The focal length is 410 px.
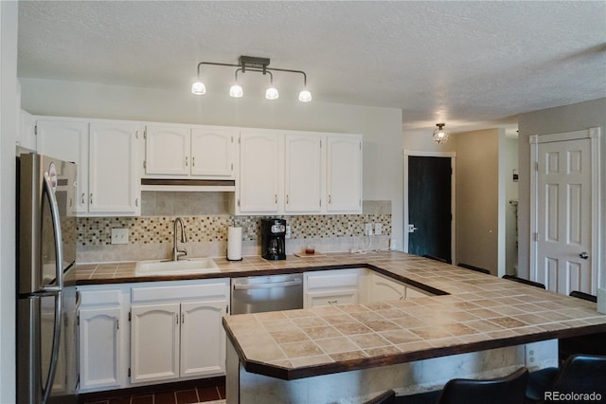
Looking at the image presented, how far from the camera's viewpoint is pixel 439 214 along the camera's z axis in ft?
20.9

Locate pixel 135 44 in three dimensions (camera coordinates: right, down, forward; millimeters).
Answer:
(-1003, -946, 2488)

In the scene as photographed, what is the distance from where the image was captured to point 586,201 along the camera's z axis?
3963 millimetres

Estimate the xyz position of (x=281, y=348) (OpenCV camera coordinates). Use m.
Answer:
(-0.08, 0.57, 1.63)

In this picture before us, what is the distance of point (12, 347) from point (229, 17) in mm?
1747

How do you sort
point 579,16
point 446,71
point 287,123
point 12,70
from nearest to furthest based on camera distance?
point 12,70 → point 579,16 → point 446,71 → point 287,123

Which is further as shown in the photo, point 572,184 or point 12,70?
point 572,184

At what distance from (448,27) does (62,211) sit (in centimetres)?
221

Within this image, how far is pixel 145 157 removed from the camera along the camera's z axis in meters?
3.28

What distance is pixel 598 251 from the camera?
3844mm

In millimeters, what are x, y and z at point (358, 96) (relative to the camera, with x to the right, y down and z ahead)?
(509, -970, 3812)

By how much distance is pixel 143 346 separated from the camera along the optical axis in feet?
9.96

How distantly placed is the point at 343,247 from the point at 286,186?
3.19 feet

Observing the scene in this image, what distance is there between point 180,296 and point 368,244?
203cm

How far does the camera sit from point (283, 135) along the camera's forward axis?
3688 millimetres

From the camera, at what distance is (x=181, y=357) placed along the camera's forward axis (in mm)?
3105

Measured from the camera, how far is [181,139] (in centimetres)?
337

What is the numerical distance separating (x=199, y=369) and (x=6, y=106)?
2.30 metres

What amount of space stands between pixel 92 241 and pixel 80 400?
1196 mm

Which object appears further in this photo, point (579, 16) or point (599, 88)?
point (599, 88)

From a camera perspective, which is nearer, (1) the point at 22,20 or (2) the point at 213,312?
(1) the point at 22,20

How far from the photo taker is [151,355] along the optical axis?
305 centimetres

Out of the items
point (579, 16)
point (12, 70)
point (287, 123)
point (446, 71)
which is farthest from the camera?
point (287, 123)
